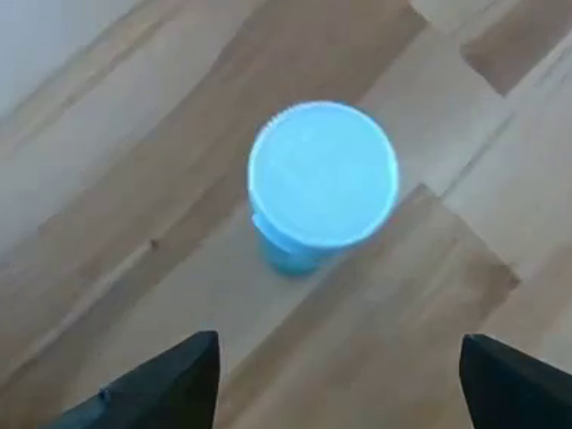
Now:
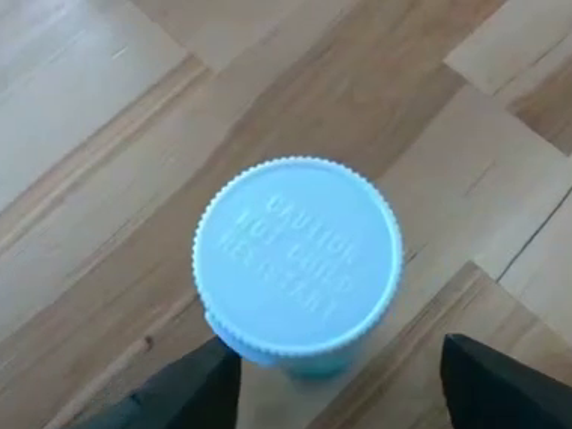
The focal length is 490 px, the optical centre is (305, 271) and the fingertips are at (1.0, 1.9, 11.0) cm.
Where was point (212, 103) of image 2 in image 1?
[203, 23]
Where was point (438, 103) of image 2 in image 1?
[405, 40]
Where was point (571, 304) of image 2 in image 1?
[496, 221]
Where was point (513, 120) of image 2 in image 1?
[463, 62]
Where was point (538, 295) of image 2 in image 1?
[472, 212]
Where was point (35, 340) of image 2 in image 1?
[46, 244]
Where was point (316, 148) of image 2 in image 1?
[300, 74]
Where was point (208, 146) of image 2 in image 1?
[203, 65]
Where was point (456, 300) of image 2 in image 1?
[408, 213]
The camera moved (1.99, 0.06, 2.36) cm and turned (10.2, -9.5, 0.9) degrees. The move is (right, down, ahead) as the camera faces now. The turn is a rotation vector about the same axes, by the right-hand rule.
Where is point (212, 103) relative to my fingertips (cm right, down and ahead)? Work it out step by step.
Match in image 1: (203, 23)
Lens distortion: small
With the camera's turn undone = (203, 23) rotated by (-10.2, 9.5, -0.9) degrees = (287, 129)
Parallax in x = 287 - 212 = 75 px
Pixels from centre = 287 - 305 = -18 px
Depth = (focal length * move right - pixels from centre * move ahead) / parallax = (490 * 1.99 - (-18) * 2.36) / 75 = (975.1 - (-42.48)) / 75 = 1017.58 / 75 = 13.6 cm
Right of the camera = (x - centre x) * depth / focal length = (212 - 305) * 13.6 / 490 = -2.6 cm
Down from the camera = (y - centre y) * depth / focal length = (103 - 271) * 13.6 / 490 = -4.7 cm
Offset = (right, down, depth) - fingertips = (-2.6, -4.7, 13.6) - (1.0, 1.9, 11.0) = (-3.6, -6.6, 2.6) cm
Between the fingers? no
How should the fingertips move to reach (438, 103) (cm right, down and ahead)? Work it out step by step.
Match in image 1: (405, 40)
Lens distortion: small
With the camera's turn undone = (405, 40) rotated by (-10.2, 9.5, -0.9) degrees = (481, 129)
Parallax in x = 481 - 438 = 43 px
Pixels from centre = 481 - 305 = 176 px
Depth = (focal length * move right - pixels from centre * move ahead) / parallax = (490 * 1.99 - 176 * 2.36) / 43 = (975.1 - 415.36) / 43 = 559.74 / 43 = 13.0 cm
Right of the camera = (x - centre x) * depth / focal length = (438 - 305) * 13.0 / 490 = 3.5 cm
Down from the camera = (y - centre y) * depth / focal length = (103 - 271) * 13.0 / 490 = -4.5 cm
Offset = (right, down, depth) - fingertips = (3.5, -4.5, 13.0) - (1.0, 1.9, 11.0) = (2.5, -6.4, 2.0) cm
Between the fingers? no
